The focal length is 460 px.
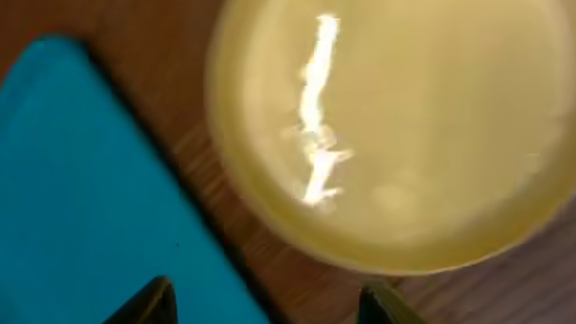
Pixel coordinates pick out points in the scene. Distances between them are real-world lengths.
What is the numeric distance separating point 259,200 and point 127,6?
0.607 ft

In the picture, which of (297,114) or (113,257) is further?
(113,257)

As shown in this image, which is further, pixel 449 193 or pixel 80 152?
pixel 80 152

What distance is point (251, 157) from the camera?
24.8cm

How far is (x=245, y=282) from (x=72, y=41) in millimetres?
232

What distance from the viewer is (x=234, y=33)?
0.235 metres

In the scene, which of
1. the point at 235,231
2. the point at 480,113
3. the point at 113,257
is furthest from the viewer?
the point at 113,257

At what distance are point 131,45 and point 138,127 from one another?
61mm

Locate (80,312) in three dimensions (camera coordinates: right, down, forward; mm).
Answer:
(-193, 139, 422)

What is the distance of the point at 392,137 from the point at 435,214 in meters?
0.044

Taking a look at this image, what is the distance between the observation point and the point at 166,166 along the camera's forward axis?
0.341 m

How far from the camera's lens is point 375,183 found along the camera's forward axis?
0.239 m

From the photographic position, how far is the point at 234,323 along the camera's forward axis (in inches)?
13.69

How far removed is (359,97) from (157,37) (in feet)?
0.540

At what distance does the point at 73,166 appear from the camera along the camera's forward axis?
38.1 cm

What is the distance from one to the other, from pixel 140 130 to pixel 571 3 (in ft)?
0.914

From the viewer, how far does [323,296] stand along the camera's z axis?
1.024 feet

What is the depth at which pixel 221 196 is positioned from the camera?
12.88 inches

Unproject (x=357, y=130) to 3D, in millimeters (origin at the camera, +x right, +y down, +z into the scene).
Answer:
(36, -17, 240)

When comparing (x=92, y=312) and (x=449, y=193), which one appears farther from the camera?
(x=92, y=312)

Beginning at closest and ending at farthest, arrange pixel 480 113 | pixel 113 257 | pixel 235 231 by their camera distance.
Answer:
pixel 480 113, pixel 235 231, pixel 113 257

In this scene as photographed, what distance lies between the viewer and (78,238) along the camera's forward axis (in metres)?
0.400

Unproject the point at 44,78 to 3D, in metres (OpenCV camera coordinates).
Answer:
(-0.205, -0.070, 0.370)
